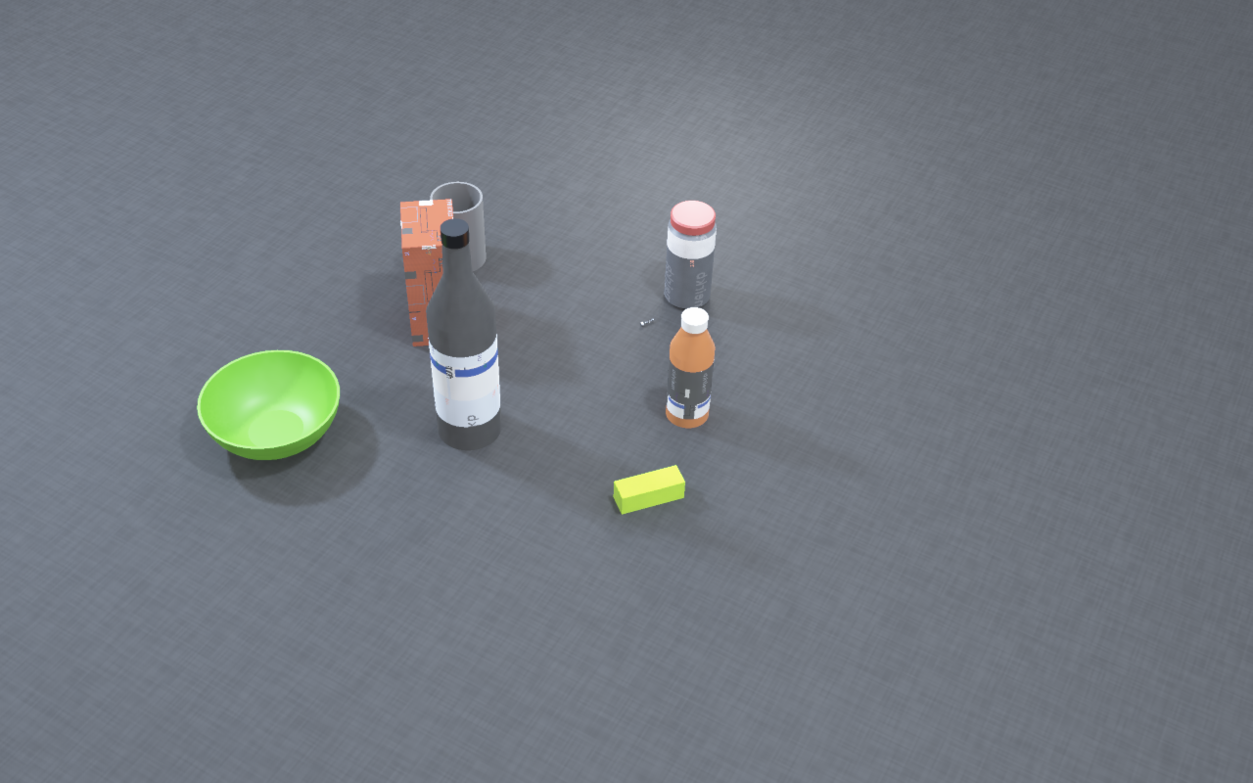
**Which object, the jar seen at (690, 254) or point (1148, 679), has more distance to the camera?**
jar seen at (690, 254)

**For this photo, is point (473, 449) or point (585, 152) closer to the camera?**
point (473, 449)

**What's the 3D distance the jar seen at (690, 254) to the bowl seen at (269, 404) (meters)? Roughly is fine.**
0.5

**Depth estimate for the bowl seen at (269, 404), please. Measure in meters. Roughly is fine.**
1.7

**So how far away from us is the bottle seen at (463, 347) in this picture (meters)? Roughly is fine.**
1.5

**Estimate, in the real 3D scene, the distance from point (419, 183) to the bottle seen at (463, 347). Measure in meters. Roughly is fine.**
0.6

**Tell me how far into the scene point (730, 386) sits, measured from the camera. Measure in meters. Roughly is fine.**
1.7

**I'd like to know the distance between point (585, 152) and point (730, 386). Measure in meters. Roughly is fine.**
0.5

